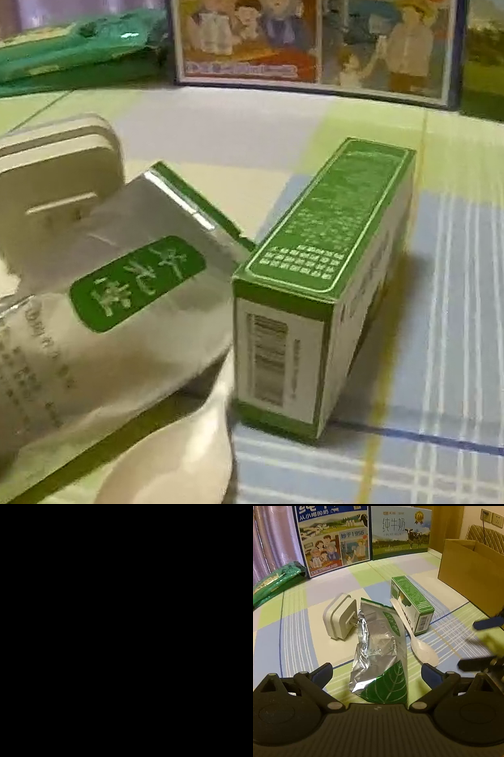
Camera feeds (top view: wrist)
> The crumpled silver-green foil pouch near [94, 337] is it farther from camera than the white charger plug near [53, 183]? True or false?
false
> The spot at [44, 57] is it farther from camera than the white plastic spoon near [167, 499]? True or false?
true
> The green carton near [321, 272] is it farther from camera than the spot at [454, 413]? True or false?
false
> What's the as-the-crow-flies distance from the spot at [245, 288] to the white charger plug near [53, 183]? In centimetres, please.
Roughly 11.4 cm.
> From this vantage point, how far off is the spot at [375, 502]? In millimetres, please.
The depth is 167 mm.
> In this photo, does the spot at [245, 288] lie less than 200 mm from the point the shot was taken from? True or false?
true
